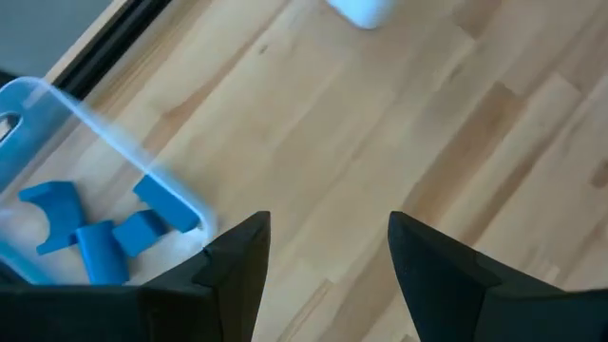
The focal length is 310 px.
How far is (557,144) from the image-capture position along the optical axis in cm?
32.8

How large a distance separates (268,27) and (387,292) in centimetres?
30.2

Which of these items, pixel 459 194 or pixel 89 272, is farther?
pixel 459 194

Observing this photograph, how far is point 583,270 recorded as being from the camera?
0.322m

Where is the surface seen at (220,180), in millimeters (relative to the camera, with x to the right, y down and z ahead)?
(-87, 6, 314)

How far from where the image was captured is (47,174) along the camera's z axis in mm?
306

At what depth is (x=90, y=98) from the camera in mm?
312

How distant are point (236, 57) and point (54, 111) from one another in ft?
0.584

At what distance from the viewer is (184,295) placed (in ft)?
0.152

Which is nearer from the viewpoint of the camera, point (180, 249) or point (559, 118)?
point (180, 249)

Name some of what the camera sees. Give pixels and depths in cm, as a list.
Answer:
- blue-block bin (95, 237): 27.3 cm

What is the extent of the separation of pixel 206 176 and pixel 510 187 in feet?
1.047

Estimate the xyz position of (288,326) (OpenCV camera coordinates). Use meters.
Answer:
(-0.018, 0.154, 0.309)

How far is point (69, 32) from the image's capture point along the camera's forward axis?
0.999 ft

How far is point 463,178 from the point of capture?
32.3cm

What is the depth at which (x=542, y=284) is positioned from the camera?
0.208 feet

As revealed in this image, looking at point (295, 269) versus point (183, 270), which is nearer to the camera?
point (183, 270)

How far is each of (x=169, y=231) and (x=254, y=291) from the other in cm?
25.5
